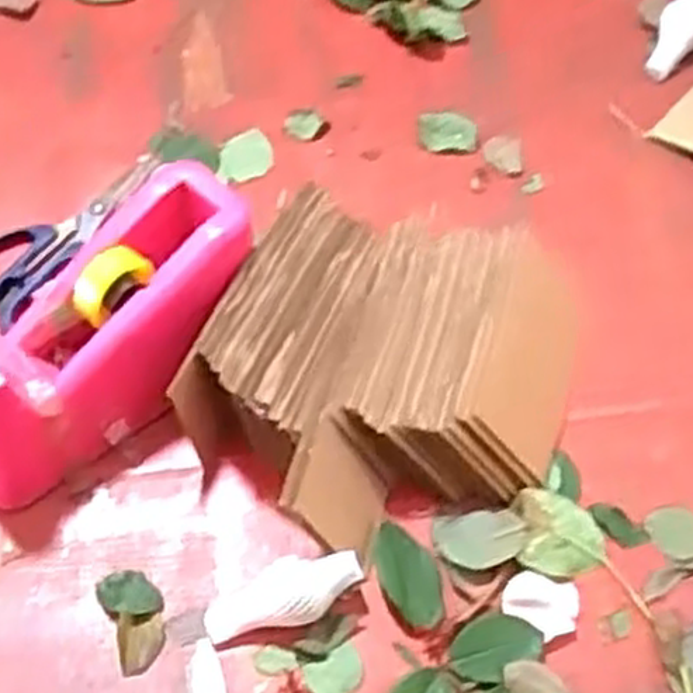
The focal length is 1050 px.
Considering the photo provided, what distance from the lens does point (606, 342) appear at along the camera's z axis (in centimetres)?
65.7

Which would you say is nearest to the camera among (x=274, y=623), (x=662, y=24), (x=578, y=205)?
(x=274, y=623)

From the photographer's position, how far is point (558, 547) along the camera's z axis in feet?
1.907

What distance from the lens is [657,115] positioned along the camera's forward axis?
785 mm

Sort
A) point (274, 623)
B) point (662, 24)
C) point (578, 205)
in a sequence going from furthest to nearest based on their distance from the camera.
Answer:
point (662, 24) > point (578, 205) > point (274, 623)

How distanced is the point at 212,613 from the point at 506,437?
18.7 centimetres

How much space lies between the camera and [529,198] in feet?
2.398

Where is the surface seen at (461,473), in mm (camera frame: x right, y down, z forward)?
(64, 71, 592)

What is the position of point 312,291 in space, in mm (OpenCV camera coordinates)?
(-19, -30, 588)

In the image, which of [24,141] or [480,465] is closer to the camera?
[480,465]

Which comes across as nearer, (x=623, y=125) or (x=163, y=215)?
(x=163, y=215)

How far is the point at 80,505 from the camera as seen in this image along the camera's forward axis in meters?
0.587

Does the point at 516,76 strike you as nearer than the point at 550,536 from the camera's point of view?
No

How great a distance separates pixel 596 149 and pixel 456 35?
0.483 ft

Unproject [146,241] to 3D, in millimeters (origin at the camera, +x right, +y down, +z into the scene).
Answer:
(-111, -58, 580)

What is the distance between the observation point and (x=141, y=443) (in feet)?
1.986

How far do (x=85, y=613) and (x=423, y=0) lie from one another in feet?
1.748

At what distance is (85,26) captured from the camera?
2.680ft

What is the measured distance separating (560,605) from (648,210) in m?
0.290

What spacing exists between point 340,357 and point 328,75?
29.0cm

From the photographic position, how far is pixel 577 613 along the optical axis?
1.852 feet

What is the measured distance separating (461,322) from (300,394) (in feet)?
0.351

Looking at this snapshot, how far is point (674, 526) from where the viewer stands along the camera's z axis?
0.597 m
